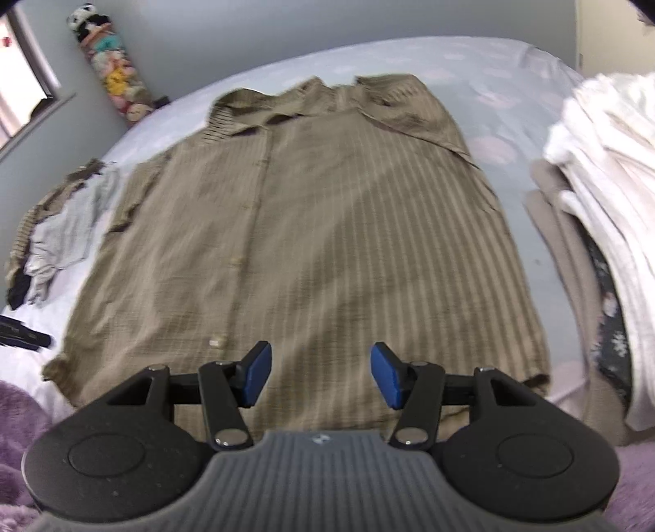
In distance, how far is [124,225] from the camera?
0.44 m

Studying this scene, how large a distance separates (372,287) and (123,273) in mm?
334

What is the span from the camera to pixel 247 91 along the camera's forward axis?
0.53 meters

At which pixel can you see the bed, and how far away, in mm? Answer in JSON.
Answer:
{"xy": [512, 74], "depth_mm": 441}

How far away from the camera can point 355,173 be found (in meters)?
0.34

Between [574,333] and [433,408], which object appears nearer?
[433,408]

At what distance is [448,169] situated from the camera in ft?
0.99

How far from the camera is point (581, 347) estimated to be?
0.17 meters

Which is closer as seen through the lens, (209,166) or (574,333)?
(574,333)

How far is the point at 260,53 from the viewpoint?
1.24 metres

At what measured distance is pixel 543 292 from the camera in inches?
8.22

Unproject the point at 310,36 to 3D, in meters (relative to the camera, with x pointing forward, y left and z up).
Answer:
(1.126, 0.066, 1.200)

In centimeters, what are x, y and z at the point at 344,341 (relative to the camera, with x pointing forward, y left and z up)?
(23.0, -1.5, -4.1)

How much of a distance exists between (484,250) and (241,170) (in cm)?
33.0

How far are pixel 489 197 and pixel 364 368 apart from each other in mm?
202

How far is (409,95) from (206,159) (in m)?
0.34

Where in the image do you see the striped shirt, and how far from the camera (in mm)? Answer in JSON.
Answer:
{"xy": [311, 229], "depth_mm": 305}

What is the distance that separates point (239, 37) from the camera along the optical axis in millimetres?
1166

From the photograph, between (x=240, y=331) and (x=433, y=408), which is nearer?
(x=433, y=408)
